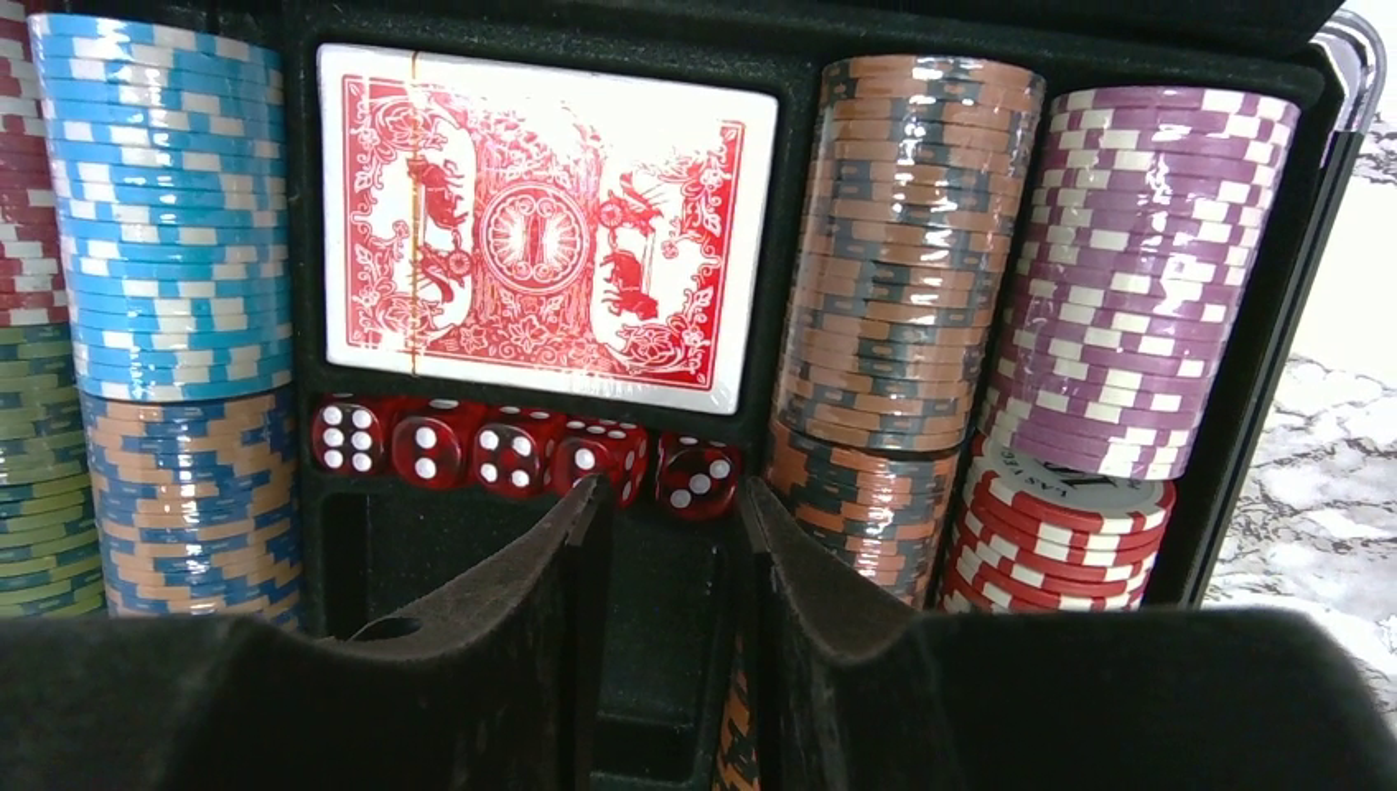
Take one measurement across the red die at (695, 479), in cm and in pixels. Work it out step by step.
Actual size: about 1.8 cm
Edges: (688, 517), (703, 441)
Apparent size = sqrt((703 - 688)^2 + (517 - 441)^2) = 77 px
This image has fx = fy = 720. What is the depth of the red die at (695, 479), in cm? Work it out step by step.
Depth = focal length * actual size / apparent size = 720 * 1.8 / 77 = 16.8 cm
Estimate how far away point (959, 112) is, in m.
0.115
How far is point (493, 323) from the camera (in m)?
0.151
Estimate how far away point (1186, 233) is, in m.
0.119
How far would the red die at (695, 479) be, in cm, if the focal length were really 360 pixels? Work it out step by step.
Depth = focal length * actual size / apparent size = 360 * 1.8 / 77 = 8.4 cm
